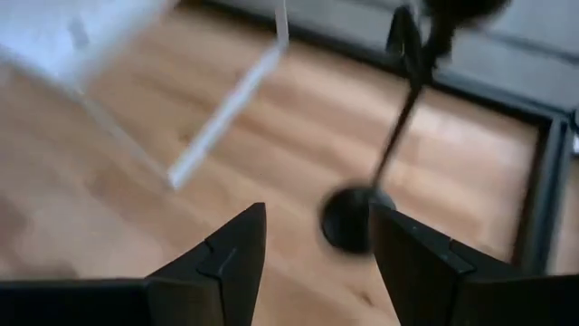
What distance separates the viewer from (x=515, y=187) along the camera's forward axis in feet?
0.881

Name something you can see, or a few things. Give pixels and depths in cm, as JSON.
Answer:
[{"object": "slim black candlestick", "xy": [348, 217], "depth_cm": 26.2}]

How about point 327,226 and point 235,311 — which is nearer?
point 235,311

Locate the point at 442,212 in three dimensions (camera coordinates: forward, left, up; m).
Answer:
(0.262, -0.133, -0.043)

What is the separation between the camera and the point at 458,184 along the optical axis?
273 mm

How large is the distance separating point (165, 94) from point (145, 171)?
10.0 centimetres

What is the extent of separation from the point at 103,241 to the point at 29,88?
241 millimetres

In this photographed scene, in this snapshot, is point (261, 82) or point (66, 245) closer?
point (66, 245)

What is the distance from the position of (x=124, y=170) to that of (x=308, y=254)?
0.204m

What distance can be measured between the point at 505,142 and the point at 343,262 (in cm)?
20.3

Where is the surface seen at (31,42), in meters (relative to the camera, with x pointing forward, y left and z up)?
(0.159, 0.145, 0.067)

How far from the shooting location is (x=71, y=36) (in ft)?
0.523

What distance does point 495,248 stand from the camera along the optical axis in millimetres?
246

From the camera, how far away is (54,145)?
0.317 meters

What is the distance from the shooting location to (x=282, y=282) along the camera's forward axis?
0.798 ft

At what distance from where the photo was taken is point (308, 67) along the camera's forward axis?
1.143 ft

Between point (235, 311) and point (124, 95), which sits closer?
point (235, 311)

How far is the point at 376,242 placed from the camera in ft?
0.316
